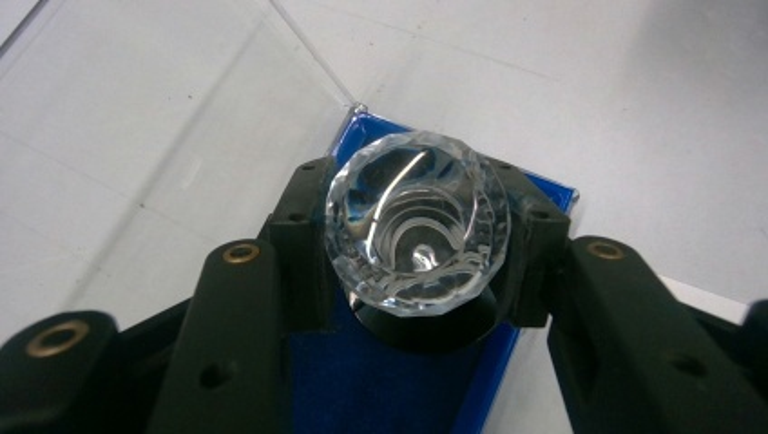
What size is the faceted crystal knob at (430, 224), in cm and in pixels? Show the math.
Real span ~ 4.1 cm
Opposite edges: (326, 224), (509, 224)
Apparent span = 509 - 326 = 183 px
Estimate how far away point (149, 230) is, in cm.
16.1
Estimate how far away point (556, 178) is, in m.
0.148
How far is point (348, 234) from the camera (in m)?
0.092
